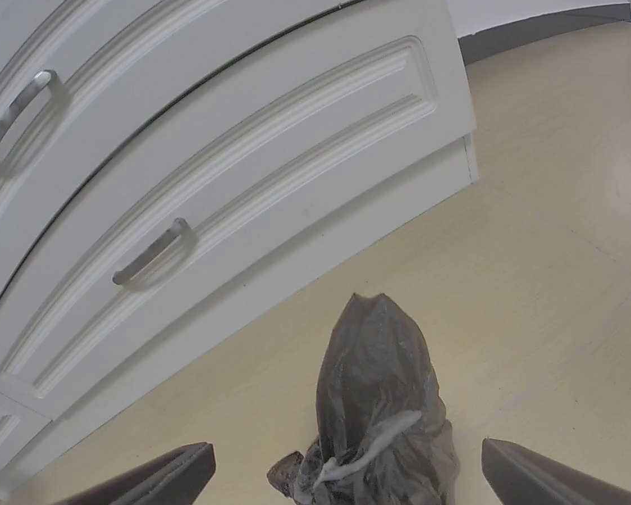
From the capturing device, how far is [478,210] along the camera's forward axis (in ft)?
1.132

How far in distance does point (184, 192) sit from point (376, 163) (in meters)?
0.204

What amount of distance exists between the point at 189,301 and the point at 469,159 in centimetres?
40.6

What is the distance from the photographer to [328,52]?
24.8 cm

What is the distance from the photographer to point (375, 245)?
0.388m

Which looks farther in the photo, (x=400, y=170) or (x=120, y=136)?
(x=400, y=170)

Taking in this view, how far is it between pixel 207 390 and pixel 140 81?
35.3cm

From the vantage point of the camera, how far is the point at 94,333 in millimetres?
320

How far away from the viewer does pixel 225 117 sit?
256 mm

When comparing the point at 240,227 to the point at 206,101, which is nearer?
the point at 206,101

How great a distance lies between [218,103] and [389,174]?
19.7 cm

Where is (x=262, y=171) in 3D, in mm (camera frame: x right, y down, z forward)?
(-53, -82, 291)

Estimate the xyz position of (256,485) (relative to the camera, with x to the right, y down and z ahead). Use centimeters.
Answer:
(-6.4, 22.4, 22.8)

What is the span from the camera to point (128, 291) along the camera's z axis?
12.24 inches

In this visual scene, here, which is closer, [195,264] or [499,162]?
[195,264]

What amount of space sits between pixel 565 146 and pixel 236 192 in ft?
1.566

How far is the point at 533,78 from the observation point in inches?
22.80

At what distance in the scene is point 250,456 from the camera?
25.5cm

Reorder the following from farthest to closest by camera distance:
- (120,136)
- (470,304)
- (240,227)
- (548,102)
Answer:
(548,102) → (240,227) → (470,304) → (120,136)

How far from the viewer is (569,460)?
12.5 centimetres

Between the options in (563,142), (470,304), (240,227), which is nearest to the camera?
(470,304)

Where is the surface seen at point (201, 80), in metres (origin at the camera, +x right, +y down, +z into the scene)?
(-0.098, -0.149, 0.230)

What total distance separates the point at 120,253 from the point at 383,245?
12.37 inches
